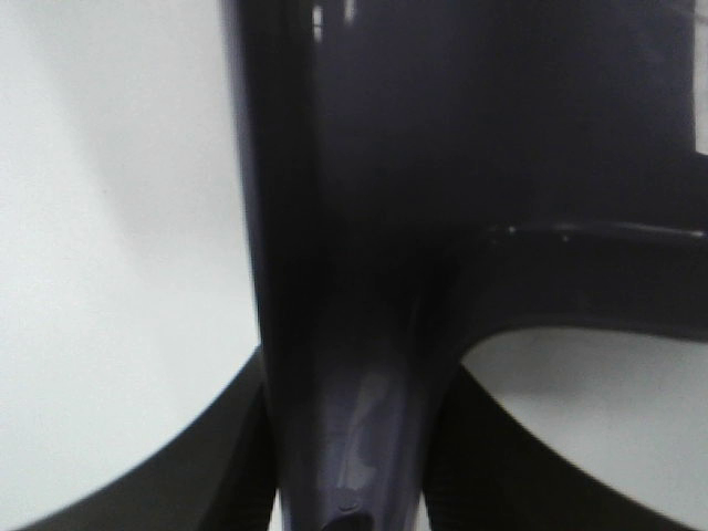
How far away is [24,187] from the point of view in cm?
11.3

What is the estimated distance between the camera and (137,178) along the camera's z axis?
0.104 m

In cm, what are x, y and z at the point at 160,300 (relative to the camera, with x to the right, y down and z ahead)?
(-4.2, 1.3, 12.1)

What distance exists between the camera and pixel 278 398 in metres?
0.106

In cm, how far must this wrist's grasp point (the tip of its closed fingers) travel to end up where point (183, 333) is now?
4.0

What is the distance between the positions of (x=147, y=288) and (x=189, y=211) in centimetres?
2.6

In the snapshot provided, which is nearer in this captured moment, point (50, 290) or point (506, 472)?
point (506, 472)

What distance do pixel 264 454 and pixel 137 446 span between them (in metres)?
0.085

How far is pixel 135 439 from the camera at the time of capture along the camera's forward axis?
16.0 cm

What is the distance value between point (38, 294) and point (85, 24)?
72mm

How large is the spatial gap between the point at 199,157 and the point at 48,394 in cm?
10.3

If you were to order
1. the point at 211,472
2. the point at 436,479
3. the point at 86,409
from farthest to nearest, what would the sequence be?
the point at 86,409
the point at 436,479
the point at 211,472

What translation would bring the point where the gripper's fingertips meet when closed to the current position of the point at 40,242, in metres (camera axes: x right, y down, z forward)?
(-0.068, -0.031, 0.000)

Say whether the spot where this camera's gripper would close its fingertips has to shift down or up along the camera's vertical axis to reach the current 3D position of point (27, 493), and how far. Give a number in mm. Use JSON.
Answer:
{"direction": "down", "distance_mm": 61}

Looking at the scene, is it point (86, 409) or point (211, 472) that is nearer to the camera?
point (211, 472)

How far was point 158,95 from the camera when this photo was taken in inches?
3.66

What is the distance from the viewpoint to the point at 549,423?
4.55 inches

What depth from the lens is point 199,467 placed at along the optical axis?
0.072m

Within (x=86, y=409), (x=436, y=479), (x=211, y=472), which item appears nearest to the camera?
(x=211, y=472)

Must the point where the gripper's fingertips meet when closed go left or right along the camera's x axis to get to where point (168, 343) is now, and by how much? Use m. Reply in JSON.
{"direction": "left", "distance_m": 0.043}

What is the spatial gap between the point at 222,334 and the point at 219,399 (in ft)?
0.107

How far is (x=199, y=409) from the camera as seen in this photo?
0.470 feet

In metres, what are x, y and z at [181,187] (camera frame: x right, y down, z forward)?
(-0.032, -0.010, 0.102)

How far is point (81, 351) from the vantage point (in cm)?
14.1

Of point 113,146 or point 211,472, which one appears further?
point 113,146

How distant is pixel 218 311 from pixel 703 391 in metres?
0.097

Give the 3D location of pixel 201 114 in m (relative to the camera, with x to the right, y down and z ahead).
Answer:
(-0.026, -0.022, 0.093)
